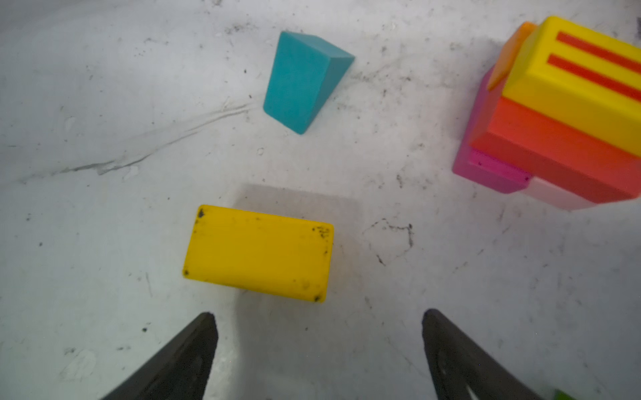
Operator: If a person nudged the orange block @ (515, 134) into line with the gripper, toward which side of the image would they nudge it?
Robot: Left
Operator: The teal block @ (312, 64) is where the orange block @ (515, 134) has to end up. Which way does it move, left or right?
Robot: Left
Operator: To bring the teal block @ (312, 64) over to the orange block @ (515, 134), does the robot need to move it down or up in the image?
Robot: Down
